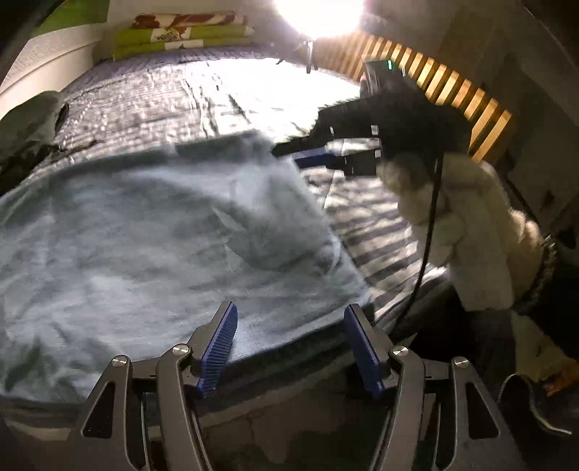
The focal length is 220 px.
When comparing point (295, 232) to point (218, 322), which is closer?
point (218, 322)

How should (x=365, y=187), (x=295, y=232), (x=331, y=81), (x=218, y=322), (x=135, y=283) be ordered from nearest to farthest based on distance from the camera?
(x=218, y=322), (x=135, y=283), (x=295, y=232), (x=365, y=187), (x=331, y=81)

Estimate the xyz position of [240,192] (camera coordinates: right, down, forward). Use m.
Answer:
(-0.051, -0.053, 0.216)

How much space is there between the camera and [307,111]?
423 millimetres

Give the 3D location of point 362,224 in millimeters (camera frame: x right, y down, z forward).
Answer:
(83, -24, 243)

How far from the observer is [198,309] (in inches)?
5.88

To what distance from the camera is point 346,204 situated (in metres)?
0.26

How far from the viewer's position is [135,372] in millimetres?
60

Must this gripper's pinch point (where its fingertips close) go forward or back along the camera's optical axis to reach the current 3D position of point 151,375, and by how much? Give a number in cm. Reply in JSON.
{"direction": "back", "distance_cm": 6.9}

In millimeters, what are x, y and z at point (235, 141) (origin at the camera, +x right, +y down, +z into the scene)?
(-69, -129, 249)

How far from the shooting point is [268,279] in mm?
175

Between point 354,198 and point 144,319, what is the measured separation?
0.26m

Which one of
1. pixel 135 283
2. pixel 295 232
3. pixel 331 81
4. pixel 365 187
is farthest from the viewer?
pixel 331 81

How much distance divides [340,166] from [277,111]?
275mm

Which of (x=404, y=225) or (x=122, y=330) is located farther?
(x=404, y=225)

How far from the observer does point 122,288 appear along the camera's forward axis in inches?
5.46

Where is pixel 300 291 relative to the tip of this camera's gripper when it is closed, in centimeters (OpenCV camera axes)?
(0.8, 0.1, 4.0)

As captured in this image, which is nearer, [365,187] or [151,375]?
[151,375]

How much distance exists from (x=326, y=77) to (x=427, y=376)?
1.00 meters

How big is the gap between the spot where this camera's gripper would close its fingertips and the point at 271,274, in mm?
51

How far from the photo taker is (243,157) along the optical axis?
243 mm

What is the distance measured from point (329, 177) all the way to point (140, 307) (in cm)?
25.5

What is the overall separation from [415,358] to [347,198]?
221mm

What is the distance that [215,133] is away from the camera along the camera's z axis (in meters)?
0.29

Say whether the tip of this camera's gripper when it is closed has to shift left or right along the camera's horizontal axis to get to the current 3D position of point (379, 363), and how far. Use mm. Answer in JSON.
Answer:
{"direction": "right", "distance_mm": 33}

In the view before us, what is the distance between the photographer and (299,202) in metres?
0.21

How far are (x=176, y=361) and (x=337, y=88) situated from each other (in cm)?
84.5
